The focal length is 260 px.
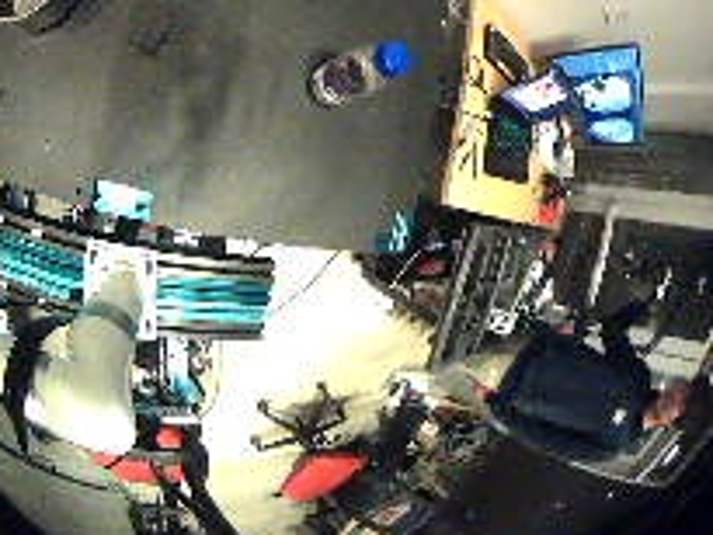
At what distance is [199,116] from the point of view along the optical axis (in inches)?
11.96

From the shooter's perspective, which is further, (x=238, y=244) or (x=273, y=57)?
(x=238, y=244)

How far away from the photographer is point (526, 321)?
3.902 ft

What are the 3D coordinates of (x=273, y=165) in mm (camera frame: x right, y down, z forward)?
(-136, -158, 391)

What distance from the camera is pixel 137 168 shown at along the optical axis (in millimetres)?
289

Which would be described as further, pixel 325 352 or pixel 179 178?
pixel 325 352

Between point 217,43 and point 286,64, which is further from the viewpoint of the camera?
point 286,64

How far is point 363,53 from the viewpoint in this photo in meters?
0.24

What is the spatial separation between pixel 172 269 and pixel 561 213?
2.01 metres

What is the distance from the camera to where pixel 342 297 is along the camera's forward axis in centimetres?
165.0

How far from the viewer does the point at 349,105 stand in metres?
0.42

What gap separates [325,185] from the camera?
0.45 meters

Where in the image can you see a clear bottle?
(349, 74)

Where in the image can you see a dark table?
(210, 33)

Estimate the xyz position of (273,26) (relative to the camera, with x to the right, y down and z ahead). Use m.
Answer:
(-0.139, -0.381, 0.294)

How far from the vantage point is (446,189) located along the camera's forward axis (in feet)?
2.21

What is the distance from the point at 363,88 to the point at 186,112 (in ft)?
0.87

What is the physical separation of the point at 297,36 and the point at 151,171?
33.3 cm

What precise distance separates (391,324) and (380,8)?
187.9 centimetres
